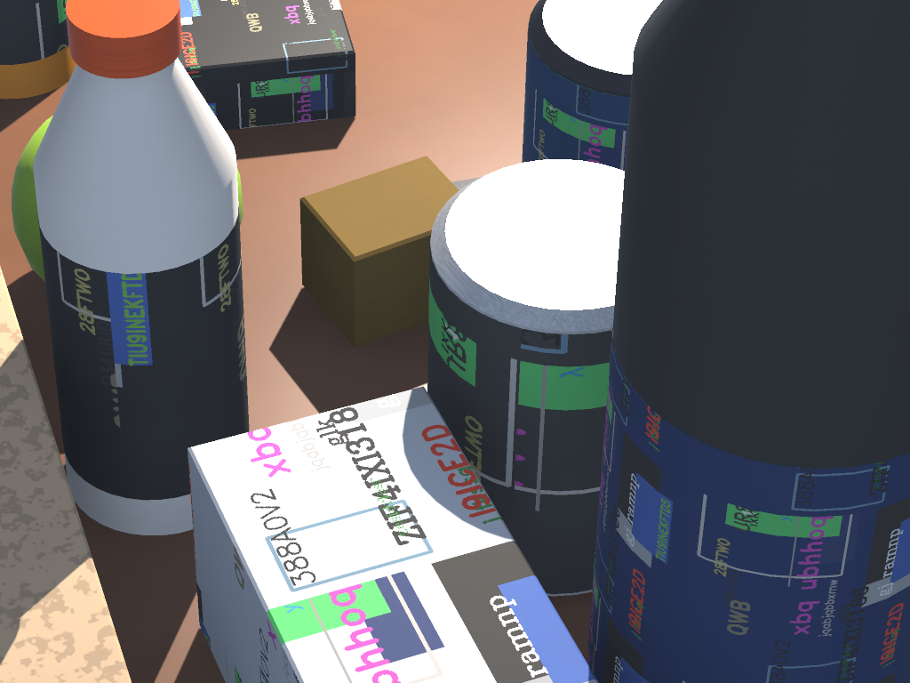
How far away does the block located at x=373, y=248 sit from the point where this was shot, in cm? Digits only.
82.9

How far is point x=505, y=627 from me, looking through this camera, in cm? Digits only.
66.3

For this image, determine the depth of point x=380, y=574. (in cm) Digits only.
67.6

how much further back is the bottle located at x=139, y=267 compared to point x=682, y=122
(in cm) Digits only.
16.6

